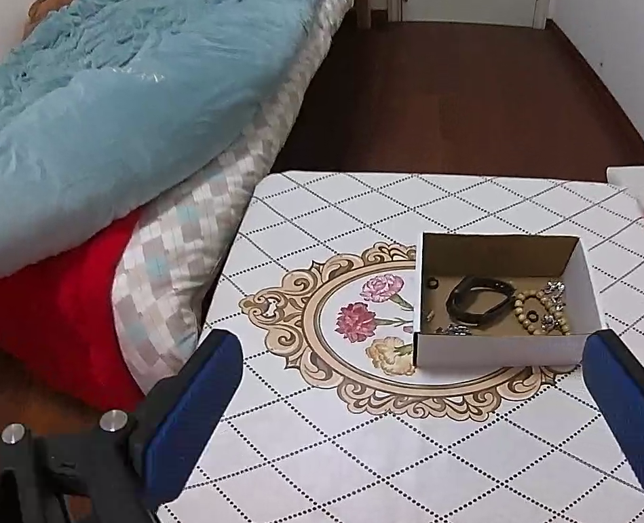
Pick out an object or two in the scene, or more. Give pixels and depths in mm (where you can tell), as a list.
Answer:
- white cardboard box (501, 349): 345 mm
- black bracelet (477, 298)
- beaded bracelet (522, 306)
- small ring (431, 281)
- patterned table (406, 483): 326 mm
- blue quilt (121, 110): 481 mm

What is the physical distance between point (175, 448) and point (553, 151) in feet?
4.725

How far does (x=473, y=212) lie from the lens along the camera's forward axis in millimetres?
509

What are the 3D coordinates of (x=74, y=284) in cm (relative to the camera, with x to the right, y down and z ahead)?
(-31.6, 3.8, 46.1)

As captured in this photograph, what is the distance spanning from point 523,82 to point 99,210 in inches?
66.61

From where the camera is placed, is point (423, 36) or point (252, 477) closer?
point (252, 477)

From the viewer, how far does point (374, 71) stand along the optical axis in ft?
5.448

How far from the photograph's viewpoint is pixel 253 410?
1.286ft

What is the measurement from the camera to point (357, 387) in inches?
15.47

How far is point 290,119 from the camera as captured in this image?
30.44 inches

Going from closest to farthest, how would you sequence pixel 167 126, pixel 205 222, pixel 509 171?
pixel 167 126 → pixel 205 222 → pixel 509 171

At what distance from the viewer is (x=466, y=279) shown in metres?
0.408

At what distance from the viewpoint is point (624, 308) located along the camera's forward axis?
381mm

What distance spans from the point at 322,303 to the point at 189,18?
957 millimetres

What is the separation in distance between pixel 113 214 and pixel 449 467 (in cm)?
46.8

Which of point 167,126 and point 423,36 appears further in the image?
point 423,36

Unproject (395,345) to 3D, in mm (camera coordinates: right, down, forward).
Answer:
(72, 86, 414)

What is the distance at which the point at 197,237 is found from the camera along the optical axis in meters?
0.542
